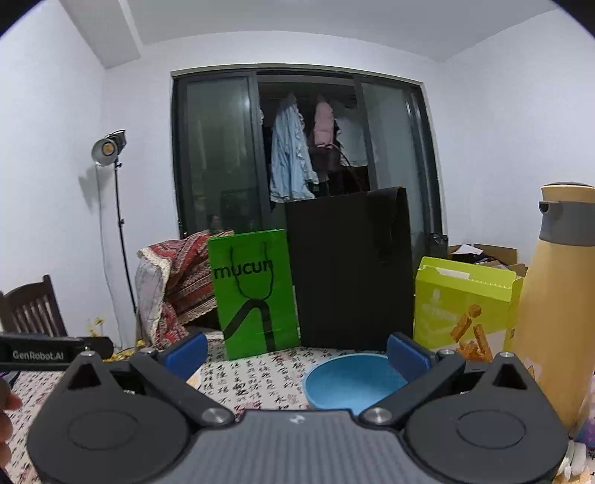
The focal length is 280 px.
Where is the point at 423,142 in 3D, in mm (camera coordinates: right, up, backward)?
(1235, 1253, -2355)

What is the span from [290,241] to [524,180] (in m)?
2.410

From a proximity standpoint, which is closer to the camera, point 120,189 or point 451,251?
point 120,189

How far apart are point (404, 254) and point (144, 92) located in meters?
2.232

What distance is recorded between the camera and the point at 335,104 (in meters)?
2.610

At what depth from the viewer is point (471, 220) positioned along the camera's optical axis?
8.171 feet

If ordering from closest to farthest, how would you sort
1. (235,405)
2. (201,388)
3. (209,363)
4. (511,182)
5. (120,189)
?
(235,405) → (201,388) → (209,363) → (120,189) → (511,182)

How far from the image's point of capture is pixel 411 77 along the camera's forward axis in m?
2.160

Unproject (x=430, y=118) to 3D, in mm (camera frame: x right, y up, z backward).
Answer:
(1332, 1511, -2269)

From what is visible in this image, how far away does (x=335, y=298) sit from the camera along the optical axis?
1.904 ft

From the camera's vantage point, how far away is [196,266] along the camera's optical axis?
3.623 feet

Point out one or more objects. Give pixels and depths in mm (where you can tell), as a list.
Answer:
- yellow-green box (465, 298): 393 mm
- black bar (56, 352)

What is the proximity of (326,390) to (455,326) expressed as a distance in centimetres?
24.4

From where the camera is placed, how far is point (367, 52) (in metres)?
2.014

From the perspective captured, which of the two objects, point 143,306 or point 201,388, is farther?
point 143,306

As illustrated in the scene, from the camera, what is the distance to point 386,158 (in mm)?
2325

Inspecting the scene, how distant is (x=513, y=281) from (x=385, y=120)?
97.38 inches

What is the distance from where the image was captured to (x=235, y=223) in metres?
2.081
